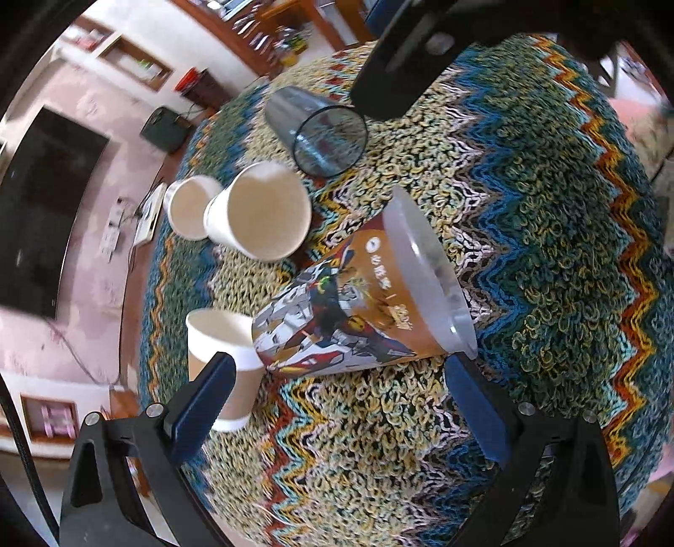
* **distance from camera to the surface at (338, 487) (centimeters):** 16.6
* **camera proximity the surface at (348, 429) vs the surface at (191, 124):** surface at (348, 429)
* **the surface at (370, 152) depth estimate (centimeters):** 21.8
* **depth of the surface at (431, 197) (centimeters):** 18.5
